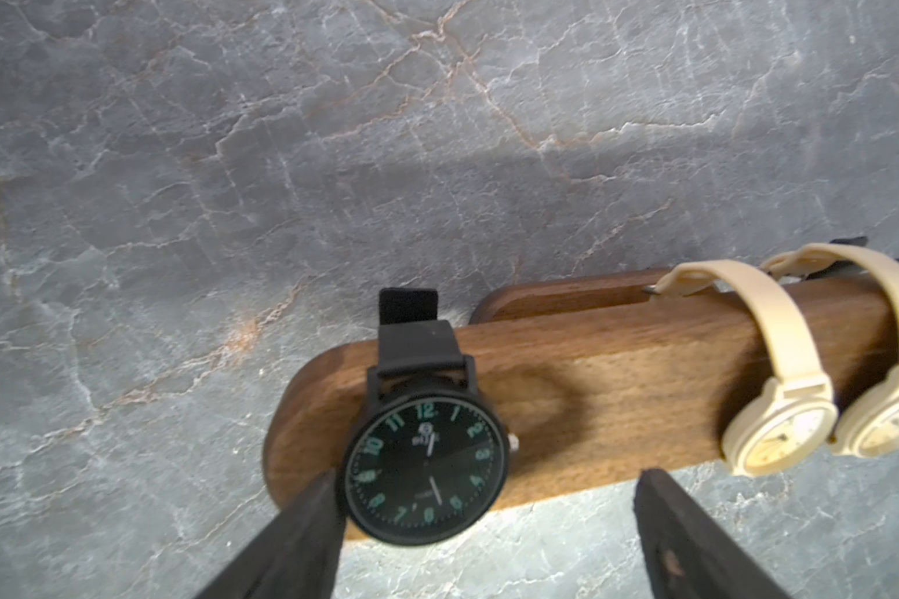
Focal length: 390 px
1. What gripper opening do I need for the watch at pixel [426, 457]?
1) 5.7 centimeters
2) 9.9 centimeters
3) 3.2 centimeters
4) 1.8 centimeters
3
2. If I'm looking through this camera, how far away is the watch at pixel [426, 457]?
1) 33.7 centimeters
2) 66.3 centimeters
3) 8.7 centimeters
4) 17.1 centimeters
3
